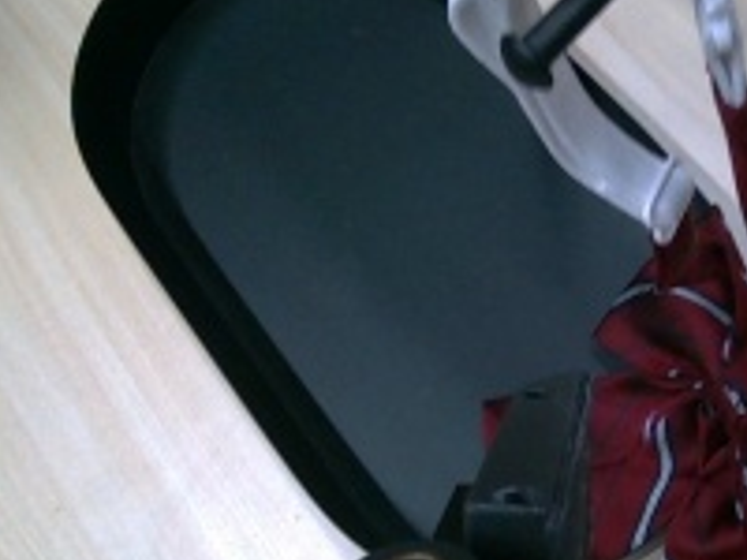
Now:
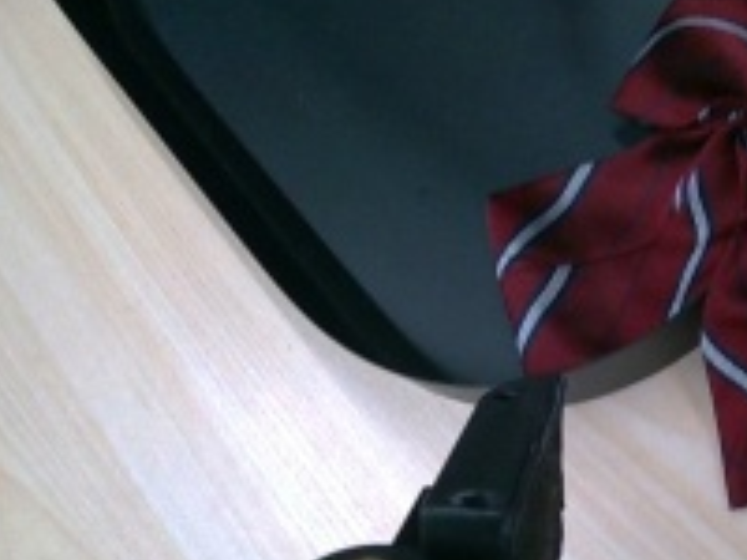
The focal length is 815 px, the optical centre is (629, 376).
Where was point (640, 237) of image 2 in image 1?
[613, 453]
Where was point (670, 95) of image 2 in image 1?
[645, 342]
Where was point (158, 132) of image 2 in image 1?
[181, 305]
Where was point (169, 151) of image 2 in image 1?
[191, 324]
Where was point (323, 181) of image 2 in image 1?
[334, 368]
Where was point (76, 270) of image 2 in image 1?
[98, 427]
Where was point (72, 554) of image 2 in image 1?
out of view
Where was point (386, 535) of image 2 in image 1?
out of view
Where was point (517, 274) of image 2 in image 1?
hidden
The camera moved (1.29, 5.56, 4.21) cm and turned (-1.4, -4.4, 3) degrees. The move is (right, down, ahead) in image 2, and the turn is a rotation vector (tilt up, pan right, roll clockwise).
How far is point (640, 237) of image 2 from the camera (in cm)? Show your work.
Same point in image 1: (613, 453)
Lens distortion: small
With the camera's turn undone = (613, 453) rotated by (1.4, 4.4, -3) degrees = (679, 432)
Disparity in y = 432 - 237 = 195 px
Pixels from centre = 432 - 376 = 56 px
Depth = (focal length * move down - pixels from centre * move ahead) / disparity = (815 * 5.56 - 56 * 4.21) / 195 = (4531.4 - 235.76) / 195 = 4295.64 / 195 = 22.0 cm
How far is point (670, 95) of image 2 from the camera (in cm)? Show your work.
Same point in image 1: (645, 342)
Lens distortion: small
With the camera's turn undone = (645, 342) rotated by (1.4, 4.4, -3) degrees = (706, 319)
Disparity in y = 319 - 95 = 224 px
Pixels from centre = 319 - 376 = -57 px
Depth = (focal length * move down - pixels from centre * move ahead) / disparity = (815 * 5.56 - (-57) * 4.21) / 224 = (4531.4 - (-239.97)) / 224 = 4771.37 / 224 = 21.3 cm
